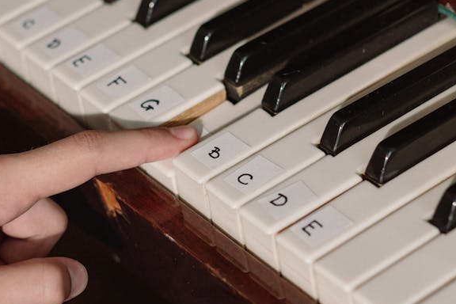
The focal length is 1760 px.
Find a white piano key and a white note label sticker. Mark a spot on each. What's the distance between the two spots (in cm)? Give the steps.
White piano key: at (301, 112), depth ≈ 68.8 cm
White note label sticker: at (320, 226), depth ≈ 63.4 cm
Offset across the image ≈ 4.2 cm
Depth offset = 68.8 − 63.4 = 5.4 cm
Distance = √(offset across the image² + depth offset²) = √(4.2² + 5.4²) = 6.8 cm
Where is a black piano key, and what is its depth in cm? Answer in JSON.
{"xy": [304, 32], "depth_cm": 71.9}
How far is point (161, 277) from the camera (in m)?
0.69
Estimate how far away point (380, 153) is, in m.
0.65
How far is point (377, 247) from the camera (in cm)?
62.3
